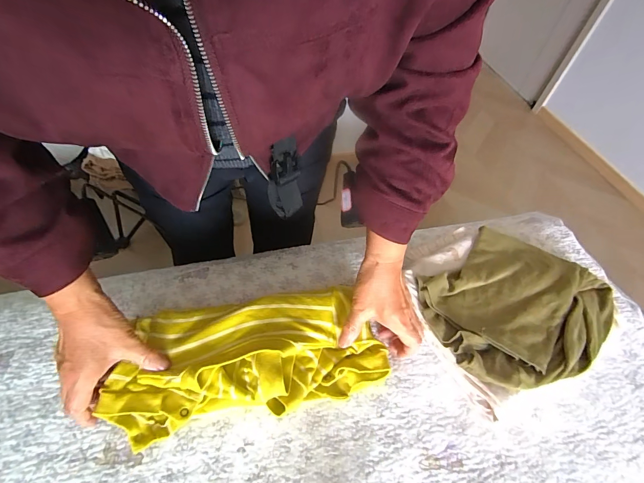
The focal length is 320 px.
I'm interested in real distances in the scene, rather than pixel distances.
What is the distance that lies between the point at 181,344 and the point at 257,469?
0.557 ft

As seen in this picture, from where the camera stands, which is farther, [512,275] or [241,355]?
[512,275]

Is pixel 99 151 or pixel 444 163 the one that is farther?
pixel 99 151

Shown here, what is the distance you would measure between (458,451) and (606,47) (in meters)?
2.049

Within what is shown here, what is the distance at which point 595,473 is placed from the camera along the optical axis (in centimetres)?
38.1

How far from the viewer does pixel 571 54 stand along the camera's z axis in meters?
1.755

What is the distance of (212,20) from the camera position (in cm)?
17.6

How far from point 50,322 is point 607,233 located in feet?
6.795

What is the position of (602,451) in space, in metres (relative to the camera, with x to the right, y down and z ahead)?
(0.341, 0.256, 0.396)

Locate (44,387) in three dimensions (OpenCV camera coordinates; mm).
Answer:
(-345, 181, 405)

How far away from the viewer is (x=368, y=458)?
0.374 m

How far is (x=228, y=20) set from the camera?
175mm

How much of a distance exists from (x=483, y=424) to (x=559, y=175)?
1785mm

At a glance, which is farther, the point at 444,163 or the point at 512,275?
the point at 512,275

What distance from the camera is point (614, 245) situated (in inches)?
60.99

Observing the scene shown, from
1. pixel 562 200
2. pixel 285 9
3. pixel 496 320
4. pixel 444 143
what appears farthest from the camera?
pixel 562 200

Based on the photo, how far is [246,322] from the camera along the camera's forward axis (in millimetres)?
408

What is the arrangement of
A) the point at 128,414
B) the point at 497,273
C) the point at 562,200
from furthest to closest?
the point at 562,200 → the point at 497,273 → the point at 128,414

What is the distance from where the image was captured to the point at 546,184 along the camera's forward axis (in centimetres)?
170.0

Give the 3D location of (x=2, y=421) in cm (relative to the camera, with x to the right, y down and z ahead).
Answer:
(-37.3, 21.1, 37.9)

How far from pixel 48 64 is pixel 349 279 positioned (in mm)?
426

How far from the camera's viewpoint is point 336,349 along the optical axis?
0.419 m

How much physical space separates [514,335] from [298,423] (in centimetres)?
29.1
